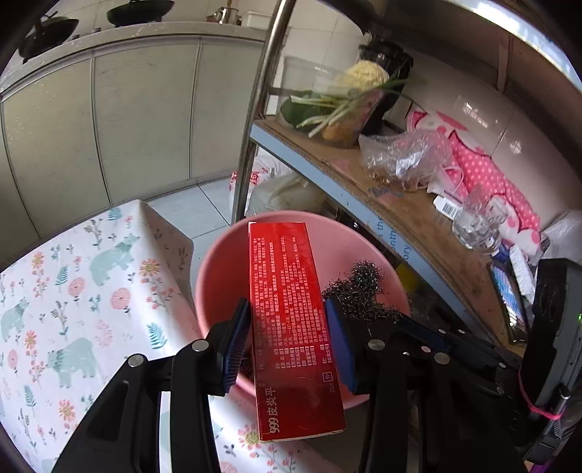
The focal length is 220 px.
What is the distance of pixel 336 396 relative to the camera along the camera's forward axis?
0.284 feet

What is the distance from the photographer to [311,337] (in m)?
0.107

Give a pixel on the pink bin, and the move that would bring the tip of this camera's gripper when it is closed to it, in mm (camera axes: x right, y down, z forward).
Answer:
[210,277], offset (-72, -7, 66)

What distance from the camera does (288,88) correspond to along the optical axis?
353 mm

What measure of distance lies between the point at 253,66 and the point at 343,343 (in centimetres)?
101.8

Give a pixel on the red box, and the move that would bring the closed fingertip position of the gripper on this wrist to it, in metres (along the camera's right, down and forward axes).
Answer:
(291, 327), offset (0.001, 0.006, -0.020)

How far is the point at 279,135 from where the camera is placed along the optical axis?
393mm

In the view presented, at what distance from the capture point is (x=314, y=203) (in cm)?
55.4

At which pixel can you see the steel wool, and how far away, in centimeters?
(358, 290), 17.3 centimeters

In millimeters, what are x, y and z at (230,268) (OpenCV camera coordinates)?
(-64, 22, 236)

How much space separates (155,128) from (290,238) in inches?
33.07

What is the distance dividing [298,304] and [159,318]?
117 mm

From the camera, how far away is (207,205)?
3.143 feet

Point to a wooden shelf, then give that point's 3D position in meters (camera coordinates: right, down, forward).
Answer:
(418, 218), at (0.195, -0.044, 0.296)

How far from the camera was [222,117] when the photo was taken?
81.4 centimetres

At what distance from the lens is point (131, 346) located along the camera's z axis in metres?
0.136

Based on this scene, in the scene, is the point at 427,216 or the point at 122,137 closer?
the point at 427,216

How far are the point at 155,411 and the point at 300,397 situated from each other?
0.063 metres

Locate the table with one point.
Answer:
(91, 290)

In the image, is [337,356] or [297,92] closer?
[337,356]

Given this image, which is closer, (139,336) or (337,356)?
(337,356)

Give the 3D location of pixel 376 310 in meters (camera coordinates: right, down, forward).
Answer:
(0.067, 0.048, 0.159)
